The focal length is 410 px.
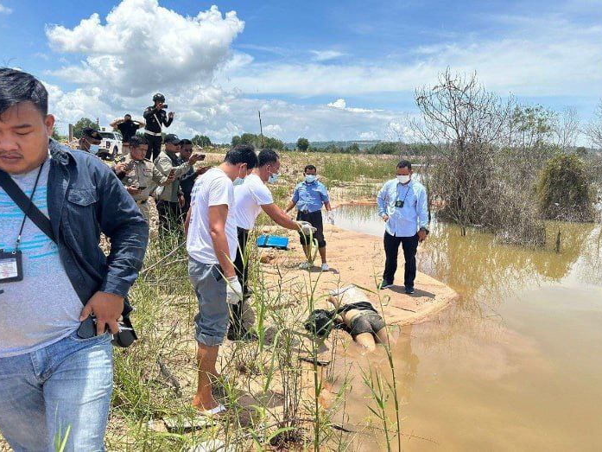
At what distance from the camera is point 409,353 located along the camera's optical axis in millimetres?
4465

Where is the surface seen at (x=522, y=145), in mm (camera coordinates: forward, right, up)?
(13648, 7309, 2645)

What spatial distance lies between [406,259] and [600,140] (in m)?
15.0

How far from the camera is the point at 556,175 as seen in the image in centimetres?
1306

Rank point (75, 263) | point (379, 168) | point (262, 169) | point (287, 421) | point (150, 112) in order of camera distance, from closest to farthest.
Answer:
point (75, 263) < point (287, 421) < point (262, 169) < point (150, 112) < point (379, 168)

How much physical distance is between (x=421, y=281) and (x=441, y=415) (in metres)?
3.53

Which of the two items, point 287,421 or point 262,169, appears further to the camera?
point 262,169

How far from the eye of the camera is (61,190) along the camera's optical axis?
1.40m

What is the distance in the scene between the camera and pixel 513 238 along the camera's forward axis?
9758 mm

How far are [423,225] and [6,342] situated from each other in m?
5.13

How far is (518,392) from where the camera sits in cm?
368

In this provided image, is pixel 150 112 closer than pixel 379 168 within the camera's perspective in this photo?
Yes

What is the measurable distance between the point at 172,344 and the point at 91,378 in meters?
2.46

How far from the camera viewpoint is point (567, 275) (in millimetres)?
7597

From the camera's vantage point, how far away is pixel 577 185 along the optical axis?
513 inches

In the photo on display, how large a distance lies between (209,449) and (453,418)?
2.10m

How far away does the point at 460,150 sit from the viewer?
11.6 m

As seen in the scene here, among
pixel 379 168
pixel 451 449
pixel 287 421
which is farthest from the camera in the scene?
pixel 379 168

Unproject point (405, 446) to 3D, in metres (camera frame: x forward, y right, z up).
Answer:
(2.94, 0.74, -1.56)

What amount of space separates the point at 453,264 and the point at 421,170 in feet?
21.0

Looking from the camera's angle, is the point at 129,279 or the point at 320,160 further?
the point at 320,160

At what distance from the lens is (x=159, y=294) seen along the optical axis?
161 inches

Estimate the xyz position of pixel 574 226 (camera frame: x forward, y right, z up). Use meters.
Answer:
(12.59, 8.31, 0.00)
